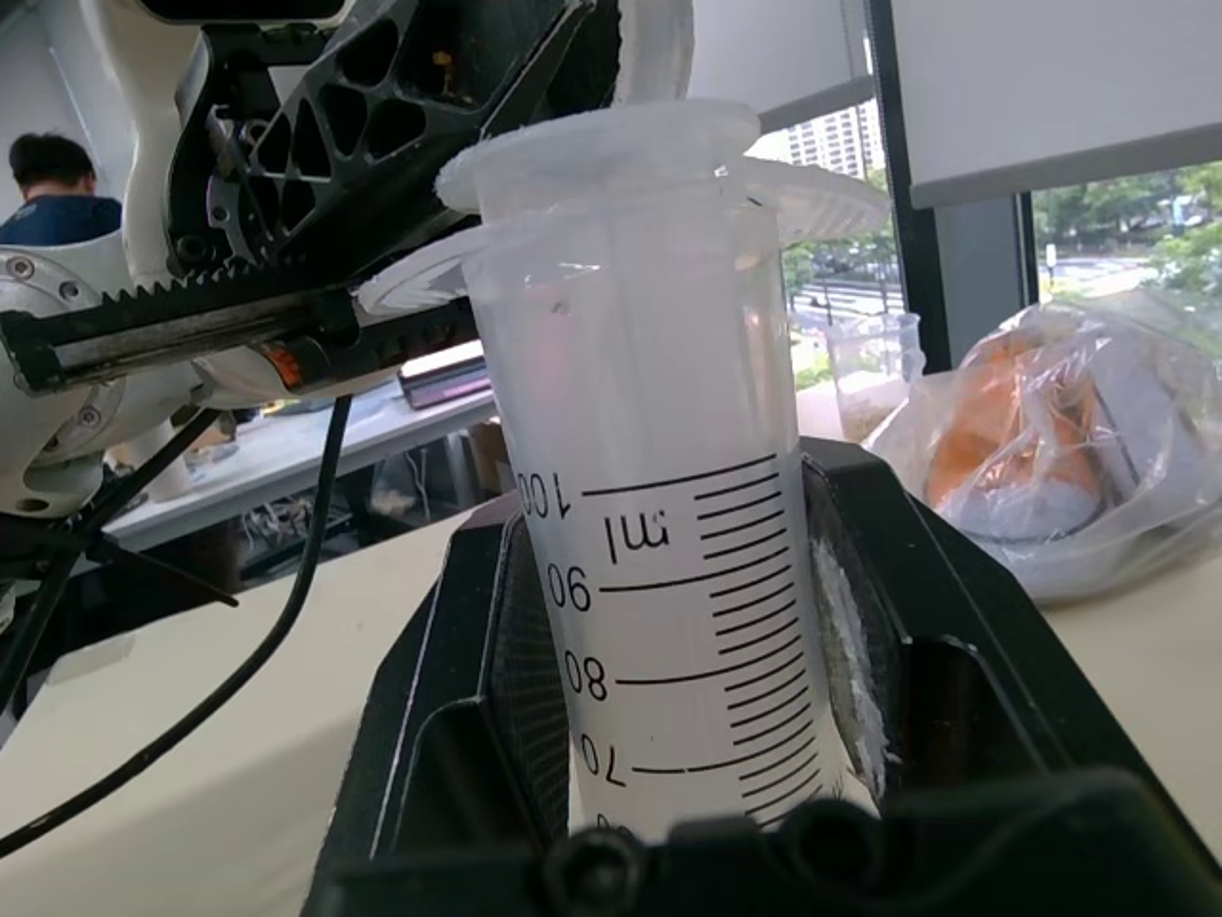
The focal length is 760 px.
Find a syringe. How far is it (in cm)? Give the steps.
Position in the image: (659, 575)
Endpoints: (522, 501), (798, 442)
Size in the image = √((798 - 522)² + (501 - 442)²) = 282 px
Physical size ≈ 3.1 cm
Depth = focal length × physical size / size in the image = 760 × 3.1 / 282 = 8.4 cm
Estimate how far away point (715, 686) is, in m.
0.079
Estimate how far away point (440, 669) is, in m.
0.067
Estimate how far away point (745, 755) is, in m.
0.081
